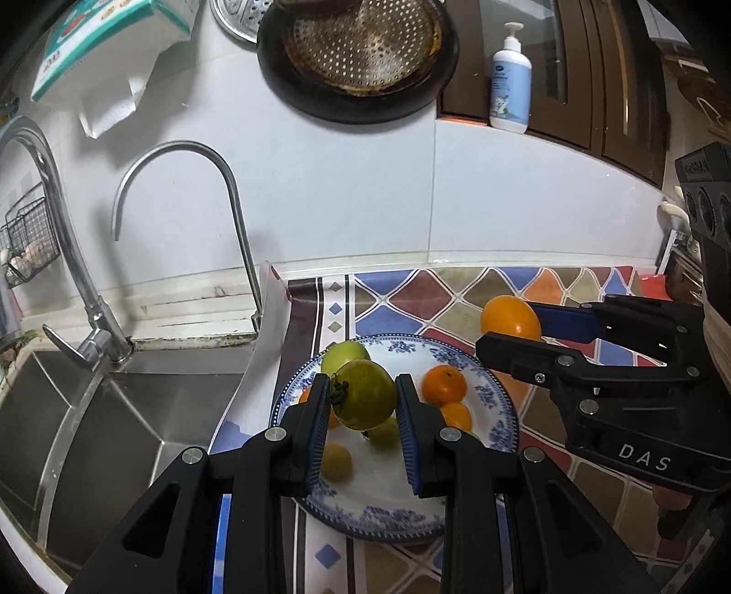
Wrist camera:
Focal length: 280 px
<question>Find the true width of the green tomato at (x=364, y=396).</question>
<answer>2.7 centimetres.</answer>
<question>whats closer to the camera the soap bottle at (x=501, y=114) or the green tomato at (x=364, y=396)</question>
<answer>The green tomato.</answer>
